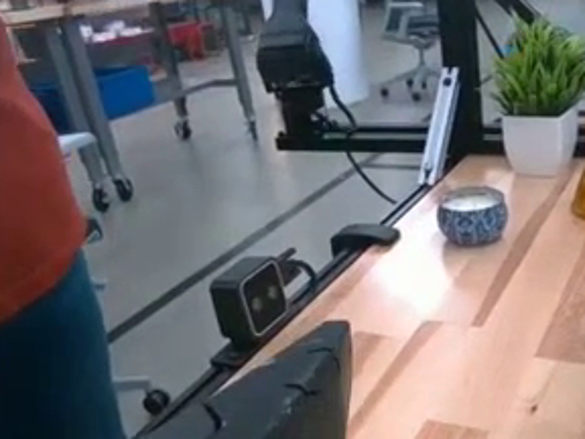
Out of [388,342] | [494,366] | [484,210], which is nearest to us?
[494,366]

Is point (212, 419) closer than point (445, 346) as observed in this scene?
Yes

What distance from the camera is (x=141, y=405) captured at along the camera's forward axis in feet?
6.534

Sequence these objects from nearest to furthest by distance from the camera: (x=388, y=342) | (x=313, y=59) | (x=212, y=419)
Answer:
(x=212, y=419)
(x=388, y=342)
(x=313, y=59)

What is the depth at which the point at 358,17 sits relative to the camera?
165.98 inches

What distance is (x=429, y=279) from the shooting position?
0.525m

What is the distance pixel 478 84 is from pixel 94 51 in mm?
3352

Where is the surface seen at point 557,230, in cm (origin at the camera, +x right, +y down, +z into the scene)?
(23.7, 1.0, 55.8)

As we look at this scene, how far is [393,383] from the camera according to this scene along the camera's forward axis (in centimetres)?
40.6

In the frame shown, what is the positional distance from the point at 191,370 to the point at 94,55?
7.428 feet

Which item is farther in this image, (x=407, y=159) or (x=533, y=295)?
(x=407, y=159)

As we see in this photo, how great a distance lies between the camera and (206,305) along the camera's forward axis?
99.82 inches

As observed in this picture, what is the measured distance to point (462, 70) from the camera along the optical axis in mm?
773

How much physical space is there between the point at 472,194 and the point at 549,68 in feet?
0.603

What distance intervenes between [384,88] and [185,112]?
144.1 centimetres

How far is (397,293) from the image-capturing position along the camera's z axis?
0.514 metres

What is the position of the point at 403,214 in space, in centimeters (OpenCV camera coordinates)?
(11.4, -0.5, 66.1)

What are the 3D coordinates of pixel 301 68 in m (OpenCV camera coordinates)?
(0.016, -0.197, 0.881)

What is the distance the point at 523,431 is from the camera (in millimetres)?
339

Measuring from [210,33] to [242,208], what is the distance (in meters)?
2.046

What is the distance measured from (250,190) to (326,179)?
1.346 ft

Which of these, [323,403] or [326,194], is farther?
[326,194]

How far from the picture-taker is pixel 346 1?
13.495 ft
